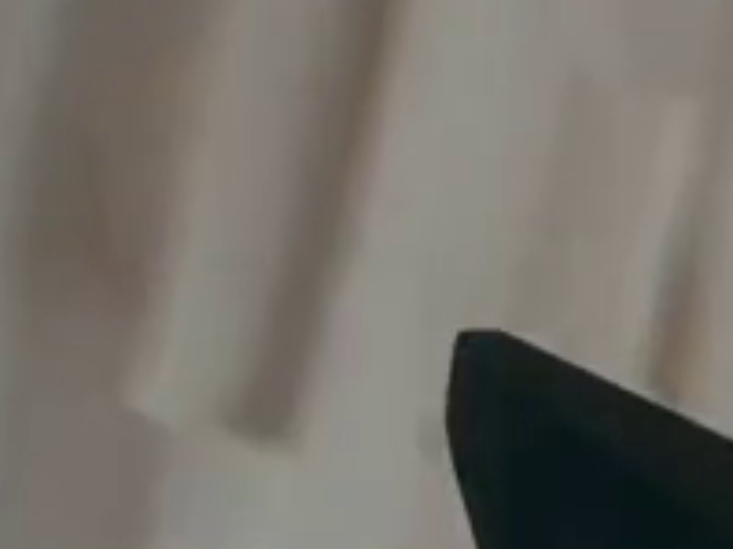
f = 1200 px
From where this photo was taken, how far away is the spot at (355, 57)? (in cm) Tell me briefly.

The depth is 30.9 cm.

So how far away from us is the spot at (344, 138) in this picture? (in cm) Tell me briefly.

Maybe 31.1 cm.

How far is the spot at (278, 16) from me, looking through this camera? (in cm) Tell me briefly.

Approximately 30.1 cm.

i need the depth for the spot at (267, 237)
(in cm) Tell me briefly.

30.7 cm from the camera.

Find the depth of the spot at (605, 163). (in cm) Tell me briefly.

About 33.6 cm.

